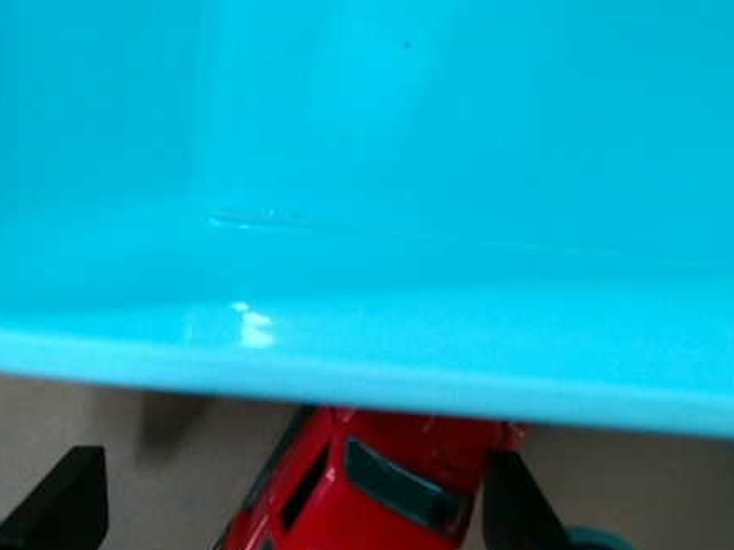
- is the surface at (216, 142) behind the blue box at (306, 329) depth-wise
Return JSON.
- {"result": true}
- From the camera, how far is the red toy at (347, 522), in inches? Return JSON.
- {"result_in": 5}
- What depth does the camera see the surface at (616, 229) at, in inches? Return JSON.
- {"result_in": 7}
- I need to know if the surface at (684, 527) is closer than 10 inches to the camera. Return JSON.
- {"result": true}
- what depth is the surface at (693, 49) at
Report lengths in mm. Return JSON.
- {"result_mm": 164}
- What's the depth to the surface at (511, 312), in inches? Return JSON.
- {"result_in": 4}
